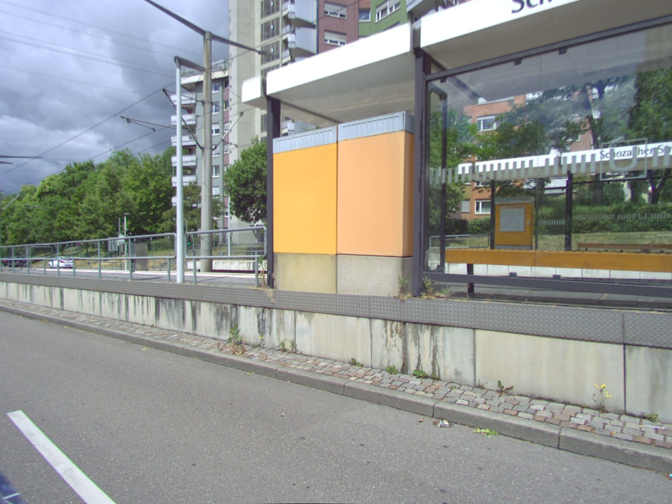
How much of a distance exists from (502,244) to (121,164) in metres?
78.3

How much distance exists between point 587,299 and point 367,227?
2242 millimetres

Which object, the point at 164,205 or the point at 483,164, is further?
the point at 164,205

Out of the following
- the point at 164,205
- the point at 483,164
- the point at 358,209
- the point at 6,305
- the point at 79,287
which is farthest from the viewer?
the point at 164,205

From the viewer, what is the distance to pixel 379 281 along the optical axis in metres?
4.83

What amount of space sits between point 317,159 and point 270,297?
2.00 m

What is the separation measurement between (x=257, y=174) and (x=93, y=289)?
2164 centimetres

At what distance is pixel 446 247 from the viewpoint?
4.54m

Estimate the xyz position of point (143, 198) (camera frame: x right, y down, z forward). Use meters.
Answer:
(-26.82, -7.18, 56.83)

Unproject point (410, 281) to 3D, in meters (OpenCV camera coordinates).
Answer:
(0.83, 0.32, 4.75)

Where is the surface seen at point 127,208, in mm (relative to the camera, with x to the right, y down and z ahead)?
(-25243, -5188, 49306)

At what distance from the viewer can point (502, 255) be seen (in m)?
4.26

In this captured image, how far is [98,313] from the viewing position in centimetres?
913

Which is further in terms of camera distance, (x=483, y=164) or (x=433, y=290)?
(x=433, y=290)

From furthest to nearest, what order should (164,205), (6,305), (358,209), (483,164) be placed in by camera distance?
1. (164,205)
2. (6,305)
3. (358,209)
4. (483,164)

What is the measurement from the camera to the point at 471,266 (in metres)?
4.56

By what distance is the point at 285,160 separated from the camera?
5.64 metres

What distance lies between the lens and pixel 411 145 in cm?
470

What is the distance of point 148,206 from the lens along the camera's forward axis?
5804cm

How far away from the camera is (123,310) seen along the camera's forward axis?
8471 millimetres

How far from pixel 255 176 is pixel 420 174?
28.6 meters

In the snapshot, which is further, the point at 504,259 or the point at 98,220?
the point at 98,220

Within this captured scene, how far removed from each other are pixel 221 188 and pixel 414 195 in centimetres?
5379
